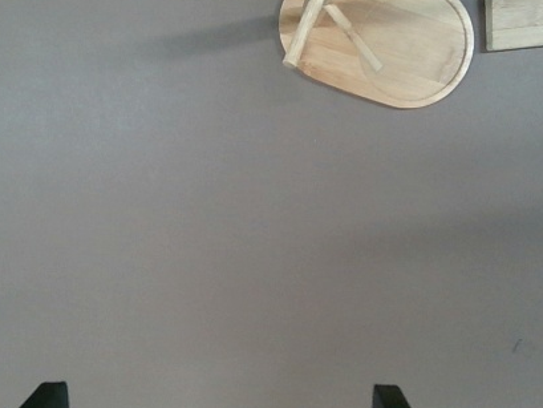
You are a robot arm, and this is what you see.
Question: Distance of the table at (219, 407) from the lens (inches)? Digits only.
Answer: 25.8

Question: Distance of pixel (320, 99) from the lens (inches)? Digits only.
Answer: 23.5

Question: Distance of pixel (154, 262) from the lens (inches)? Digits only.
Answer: 24.5

